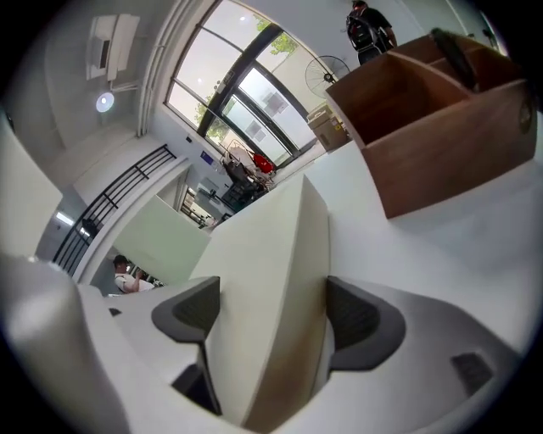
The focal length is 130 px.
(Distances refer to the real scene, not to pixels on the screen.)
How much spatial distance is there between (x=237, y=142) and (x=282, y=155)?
1252 millimetres

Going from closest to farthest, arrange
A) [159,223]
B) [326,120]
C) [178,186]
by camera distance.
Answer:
[159,223]
[326,120]
[178,186]

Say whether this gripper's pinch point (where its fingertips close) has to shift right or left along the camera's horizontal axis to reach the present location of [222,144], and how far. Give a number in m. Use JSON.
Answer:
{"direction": "left", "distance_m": 1.481}

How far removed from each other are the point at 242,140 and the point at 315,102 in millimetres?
2077

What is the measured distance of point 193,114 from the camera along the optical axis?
291.7cm

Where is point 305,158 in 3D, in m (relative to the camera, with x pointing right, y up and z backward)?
(0.787, 1.251, -2.738)

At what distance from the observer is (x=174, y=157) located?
3.694 m

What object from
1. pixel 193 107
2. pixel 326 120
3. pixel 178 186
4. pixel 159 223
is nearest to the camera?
pixel 159 223

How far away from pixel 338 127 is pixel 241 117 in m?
2.383

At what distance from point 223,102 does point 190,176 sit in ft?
9.949

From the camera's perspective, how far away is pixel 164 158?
3.426 metres

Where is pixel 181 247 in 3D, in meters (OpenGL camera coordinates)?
(-0.336, -0.129, -0.409)

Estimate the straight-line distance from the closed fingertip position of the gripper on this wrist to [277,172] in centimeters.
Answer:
378.2

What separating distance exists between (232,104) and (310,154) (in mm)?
2327

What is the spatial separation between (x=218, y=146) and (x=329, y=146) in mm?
3208

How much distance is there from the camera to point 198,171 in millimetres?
4091

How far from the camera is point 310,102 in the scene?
2.176 m

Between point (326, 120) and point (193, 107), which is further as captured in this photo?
point (193, 107)

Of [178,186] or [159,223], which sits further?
[178,186]

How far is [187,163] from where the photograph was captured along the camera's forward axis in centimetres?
377.6

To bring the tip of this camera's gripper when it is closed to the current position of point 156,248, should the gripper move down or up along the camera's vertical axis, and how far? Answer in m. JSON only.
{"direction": "down", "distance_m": 0.074}

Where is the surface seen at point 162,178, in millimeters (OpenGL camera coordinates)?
(-3270, 1028, -3074)

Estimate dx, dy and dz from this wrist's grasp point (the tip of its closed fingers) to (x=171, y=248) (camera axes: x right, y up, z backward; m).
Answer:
(-0.354, -0.078, -0.278)

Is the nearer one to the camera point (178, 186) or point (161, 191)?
point (161, 191)

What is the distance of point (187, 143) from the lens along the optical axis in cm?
333.2

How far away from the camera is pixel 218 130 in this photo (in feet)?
10.421

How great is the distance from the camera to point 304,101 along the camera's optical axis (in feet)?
7.187
